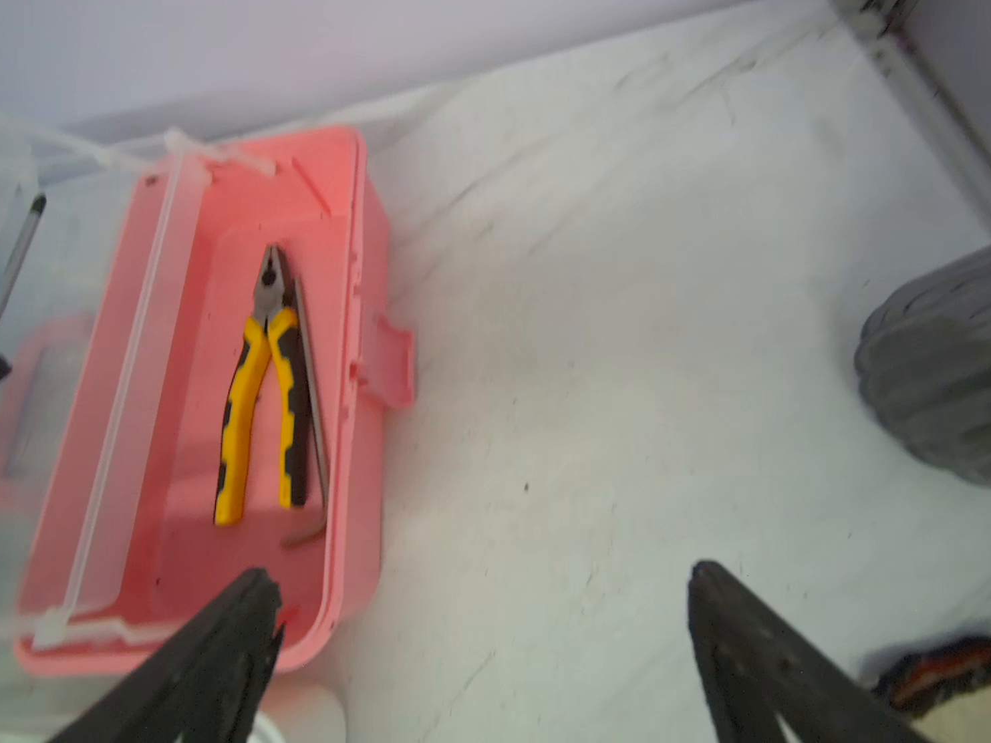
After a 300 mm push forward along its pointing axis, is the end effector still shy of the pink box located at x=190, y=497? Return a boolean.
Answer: False
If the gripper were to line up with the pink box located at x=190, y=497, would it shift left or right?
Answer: Left.
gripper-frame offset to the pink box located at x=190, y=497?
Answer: Left: 183 mm / down: 124 mm / forward: 148 mm.
